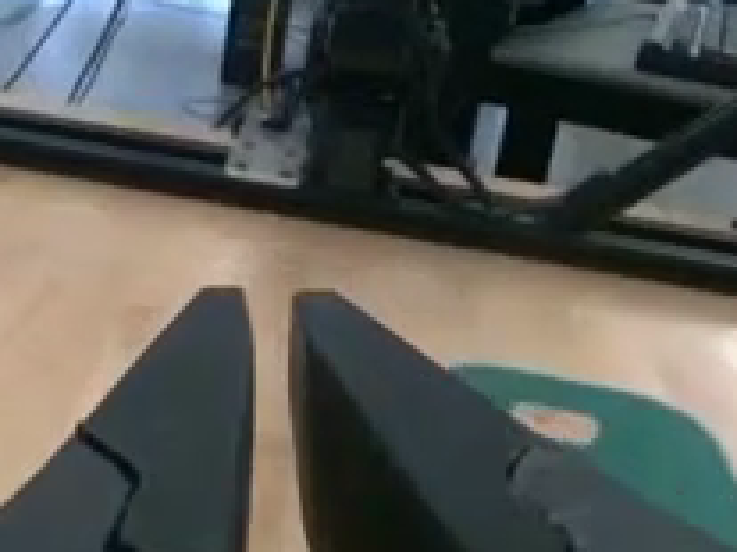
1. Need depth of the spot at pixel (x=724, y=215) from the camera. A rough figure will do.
approx. 36 in
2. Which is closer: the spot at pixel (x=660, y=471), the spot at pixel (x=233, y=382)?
the spot at pixel (x=233, y=382)
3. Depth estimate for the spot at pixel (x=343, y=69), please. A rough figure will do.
approx. 30 in
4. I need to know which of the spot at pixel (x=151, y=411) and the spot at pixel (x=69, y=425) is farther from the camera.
the spot at pixel (x=69, y=425)
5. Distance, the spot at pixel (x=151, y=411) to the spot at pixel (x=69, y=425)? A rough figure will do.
approx. 16 in
